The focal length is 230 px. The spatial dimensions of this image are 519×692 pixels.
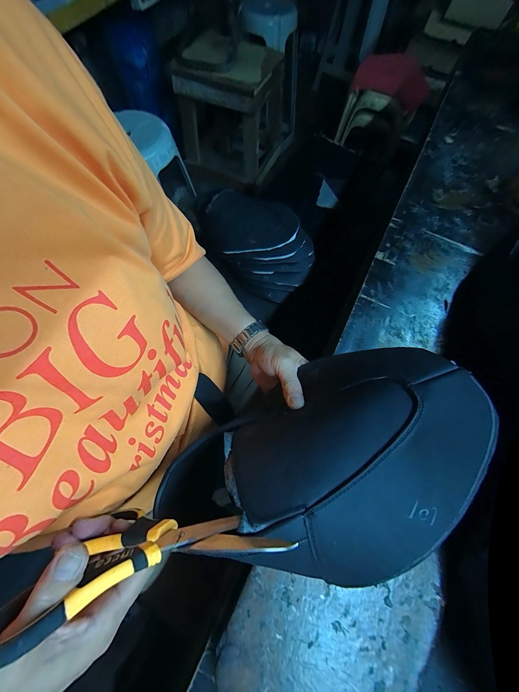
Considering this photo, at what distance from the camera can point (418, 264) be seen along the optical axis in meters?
0.38

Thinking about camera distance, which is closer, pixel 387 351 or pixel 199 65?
pixel 387 351

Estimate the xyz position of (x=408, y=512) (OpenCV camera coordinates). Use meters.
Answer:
(0.098, 0.109, 0.154)

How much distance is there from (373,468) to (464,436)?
6.5 centimetres

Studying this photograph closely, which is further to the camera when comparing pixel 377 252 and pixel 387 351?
pixel 377 252

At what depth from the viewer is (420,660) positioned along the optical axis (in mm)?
210

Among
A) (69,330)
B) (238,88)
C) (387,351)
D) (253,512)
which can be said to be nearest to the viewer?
(69,330)

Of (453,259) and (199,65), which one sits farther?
(199,65)

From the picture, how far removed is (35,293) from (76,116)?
107 mm

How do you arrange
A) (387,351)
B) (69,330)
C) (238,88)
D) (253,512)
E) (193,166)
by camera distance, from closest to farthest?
(69,330) → (253,512) → (387,351) → (238,88) → (193,166)

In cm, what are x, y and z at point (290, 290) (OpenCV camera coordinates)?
(7.6, -13.6, 57.7)

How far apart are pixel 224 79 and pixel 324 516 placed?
1470 mm

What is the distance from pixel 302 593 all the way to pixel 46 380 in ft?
0.94

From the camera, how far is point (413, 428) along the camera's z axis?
0.565 feet

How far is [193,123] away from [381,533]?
1776 millimetres

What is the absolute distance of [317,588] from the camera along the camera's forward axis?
226mm

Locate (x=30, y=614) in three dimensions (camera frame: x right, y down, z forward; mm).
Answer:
(-126, 147, 129)

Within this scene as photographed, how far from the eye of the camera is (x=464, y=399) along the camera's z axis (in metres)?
0.17

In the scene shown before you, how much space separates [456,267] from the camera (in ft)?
1.24

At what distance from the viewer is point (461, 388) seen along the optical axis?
0.18m

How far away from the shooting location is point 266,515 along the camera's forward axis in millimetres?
167

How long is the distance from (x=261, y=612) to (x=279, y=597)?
2.1cm

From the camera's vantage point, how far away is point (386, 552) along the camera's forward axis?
6.04 inches
